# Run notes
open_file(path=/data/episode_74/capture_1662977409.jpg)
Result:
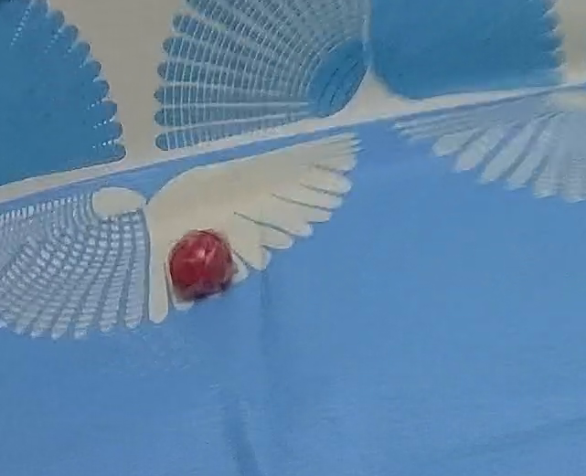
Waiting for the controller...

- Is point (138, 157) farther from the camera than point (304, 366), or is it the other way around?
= point (138, 157)
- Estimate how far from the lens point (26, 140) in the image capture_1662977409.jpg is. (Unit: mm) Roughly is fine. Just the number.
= 445
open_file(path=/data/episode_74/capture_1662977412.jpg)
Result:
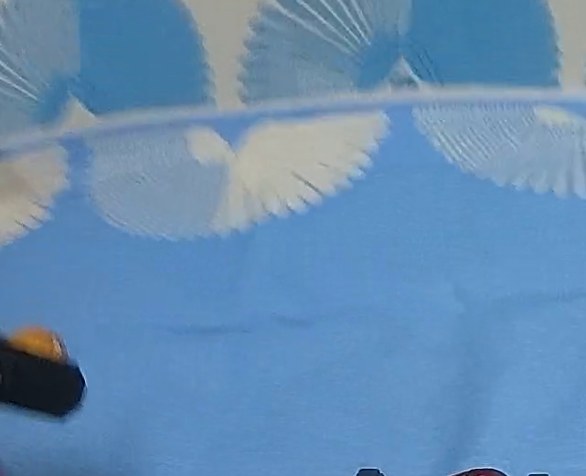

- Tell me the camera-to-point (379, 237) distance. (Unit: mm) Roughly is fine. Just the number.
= 450
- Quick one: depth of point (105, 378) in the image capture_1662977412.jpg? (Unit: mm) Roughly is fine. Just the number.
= 394
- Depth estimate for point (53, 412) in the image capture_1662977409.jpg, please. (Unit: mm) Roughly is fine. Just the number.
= 287
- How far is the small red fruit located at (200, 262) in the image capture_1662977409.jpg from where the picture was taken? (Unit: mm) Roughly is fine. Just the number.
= 320
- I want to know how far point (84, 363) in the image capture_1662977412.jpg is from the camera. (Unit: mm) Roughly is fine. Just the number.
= 412
